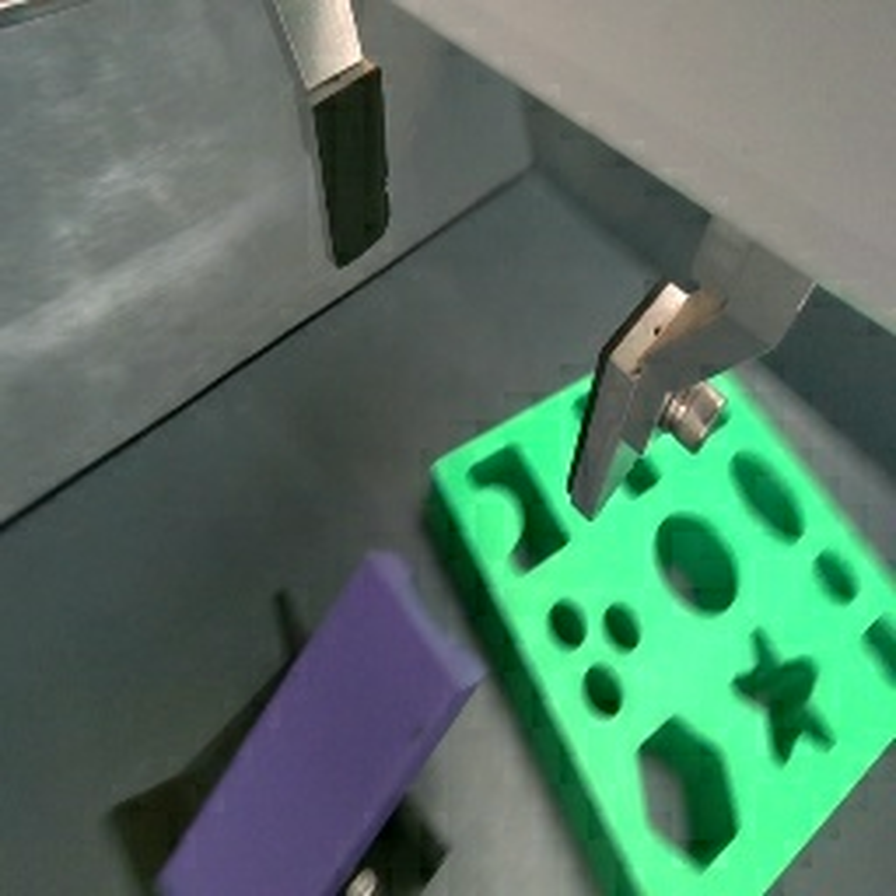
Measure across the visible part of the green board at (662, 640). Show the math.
Actual span ~ 23.9 cm
Edges: (519, 711), (862, 543)
Span in the image = sqrt((862 - 519)**2 + (711 - 543)**2) = 382 px
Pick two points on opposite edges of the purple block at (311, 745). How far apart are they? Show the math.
Actual span ~ 6.4 cm
Edges: (265, 715), (396, 802)
Span in the image = sqrt((396 - 265)**2 + (802 - 715)**2) = 157 px
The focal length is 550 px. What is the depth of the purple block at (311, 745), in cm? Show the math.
Distance = focal length * actual span / span in the image = 550 * 6.4 / 157 = 22.4 cm
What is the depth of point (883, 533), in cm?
41.7
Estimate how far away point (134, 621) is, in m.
0.327
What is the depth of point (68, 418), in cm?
35.5
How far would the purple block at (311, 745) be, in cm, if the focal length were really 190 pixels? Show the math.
Distance = focal length * actual span / span in the image = 190 * 6.4 / 157 = 7.7 cm
